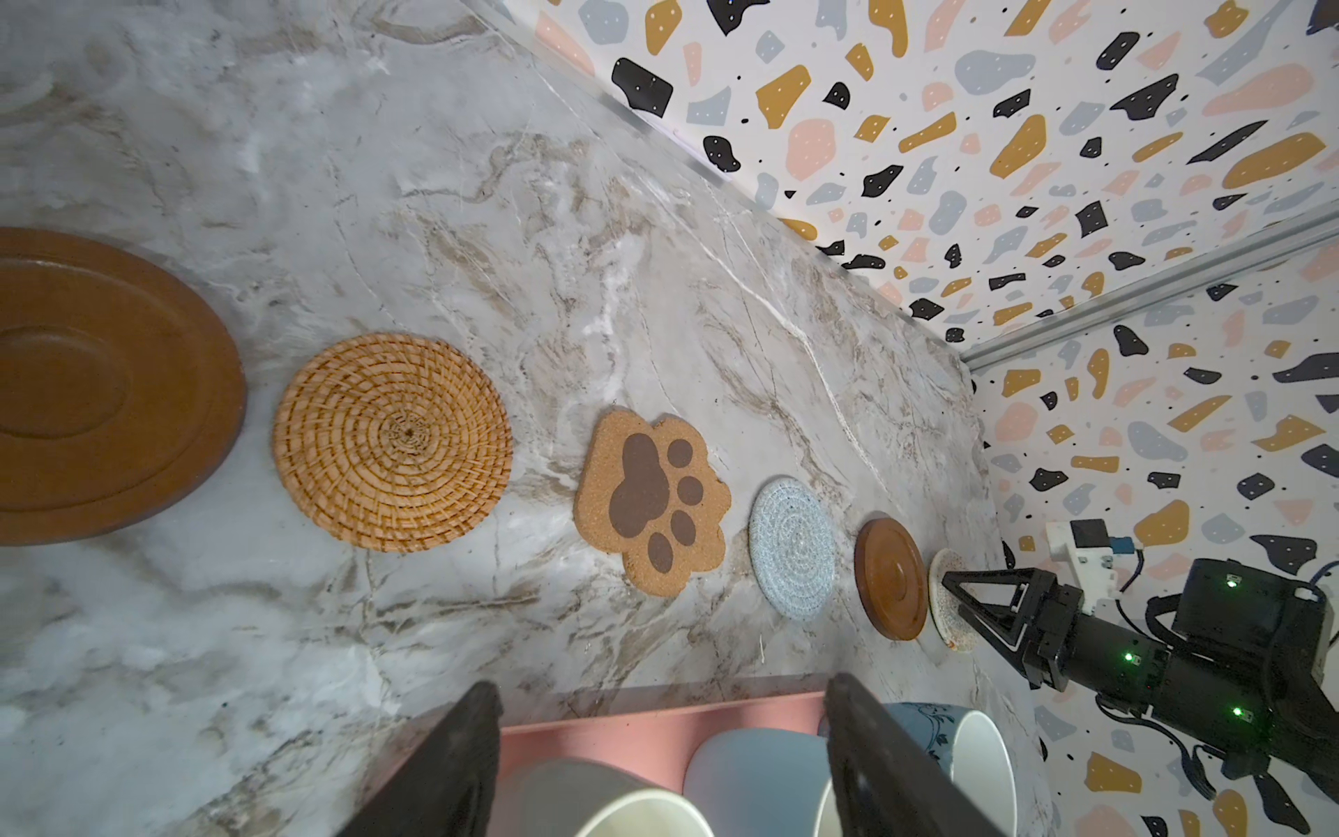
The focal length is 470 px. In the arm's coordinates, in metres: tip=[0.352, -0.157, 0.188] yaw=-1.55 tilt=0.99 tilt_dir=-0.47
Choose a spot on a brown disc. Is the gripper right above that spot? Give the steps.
Brown disc: at (123, 385)
Where the gripper would land: (440, 668)
Error right in the picture ≈ -0.132 m
Error up in the picture ≈ 0.100 m
Picture right, in the arm's axes = (cos(yaw), sin(yaw)) = (cos(-1.55), sin(-1.55)) = (0.021, -1.000)
Picture up, in the arm's axes = (-sin(yaw), cos(yaw)) = (1.000, 0.021)
Move = error right · picture right + error up · picture up = -0.132 · (0.021, -1.000) + 0.100 · (1.000, 0.021) = (0.097, 0.134) m
Target = tip + move = (0.352, -0.157) + (0.097, 0.134) = (0.449, -0.023) m
Length of the move = √(0.097² + 0.134²) = 0.165 m
Lined up (within 0.02 m)? 0.165 ≥ 0.02, so no
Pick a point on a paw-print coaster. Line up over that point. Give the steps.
Paw-print coaster: at (653, 498)
Where the gripper would land: (440, 668)
Error right in the picture ≈ 0.118 m
Error up in the picture ≈ 0.094 m
Picture right, in the arm's axes = (cos(yaw), sin(yaw)) = (cos(-1.55), sin(-1.55)) = (0.021, -1.000)
Picture up, in the arm's axes = (-sin(yaw), cos(yaw)) = (1.000, 0.021)
Move = error right · picture right + error up · picture up = 0.118 · (0.021, -1.000) + 0.094 · (1.000, 0.021) = (0.096, -0.116) m
Target = tip + move = (0.352, -0.157) + (0.096, -0.116) = (0.448, -0.273) m
Length of the move = √(0.096² + (-0.116)²) = 0.151 m
Already lined up (within 0.02 m)? 0.151 ≥ 0.02, so no
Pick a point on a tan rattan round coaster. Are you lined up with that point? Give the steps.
Tan rattan round coaster: at (392, 431)
Where the gripper would land: (440, 668)
Error right in the picture ≈ -0.040 m
Error up in the picture ≈ 0.104 m
Picture right, in the arm's axes = (cos(yaw), sin(yaw)) = (cos(-1.55), sin(-1.55)) = (0.021, -1.000)
Picture up, in the arm's axes = (-sin(yaw), cos(yaw)) = (1.000, 0.021)
Move = error right · picture right + error up · picture up = -0.040 · (0.021, -1.000) + 0.104 · (1.000, 0.021) = (0.103, 0.042) m
Target = tip + move = (0.352, -0.157) + (0.103, 0.042) = (0.455, -0.115) m
Length of the move = √(0.103² + 0.042²) = 0.111 m
Lined up (within 0.02 m)? 0.111 ≥ 0.02, so no
